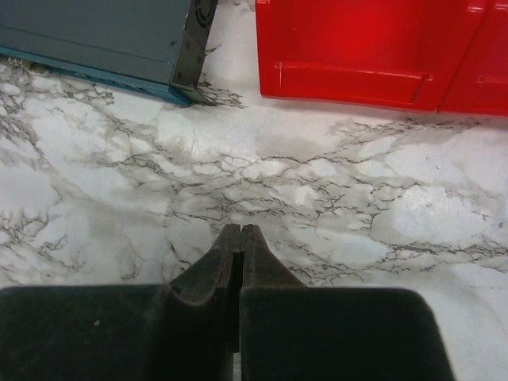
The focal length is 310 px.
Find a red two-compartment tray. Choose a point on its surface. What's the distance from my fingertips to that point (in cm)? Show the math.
Where the fingertips would meet: at (243, 233), depth ≈ 14.9 cm
Red two-compartment tray: at (392, 53), depth ≈ 23.5 cm
Forward = object depth - fingertip depth = 23.5 - 14.9 = 8.6 cm
Right of the fingertips ≈ 11.0 cm
Down from the fingertips ≈ -12.5 cm
Straight-line distance = √(forward² + right² + down²) = √(8.6² + 11.0² + (-12.5)²) = 18.7 cm
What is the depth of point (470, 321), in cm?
22.9
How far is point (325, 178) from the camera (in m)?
0.248
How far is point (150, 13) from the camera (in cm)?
23.0
